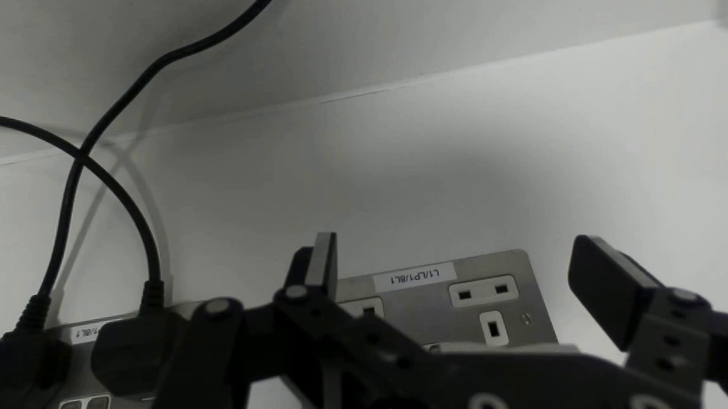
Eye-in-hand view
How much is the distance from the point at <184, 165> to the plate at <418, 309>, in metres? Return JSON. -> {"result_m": 0.219}
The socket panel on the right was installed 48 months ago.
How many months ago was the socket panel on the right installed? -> 48 months ago
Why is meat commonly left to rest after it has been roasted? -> Resting allows the meat to retain more of its juices when it is carved.
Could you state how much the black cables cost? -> The price of the cables cannot be determined from the photo.
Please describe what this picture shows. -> The picture shows grey metal electrical sockets on a white surface, with two black cables plugged in at the left and the dark jaws of a gripper in the foreground.
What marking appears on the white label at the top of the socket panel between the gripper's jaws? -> The label bears printed letters and numbers that appear upside down.
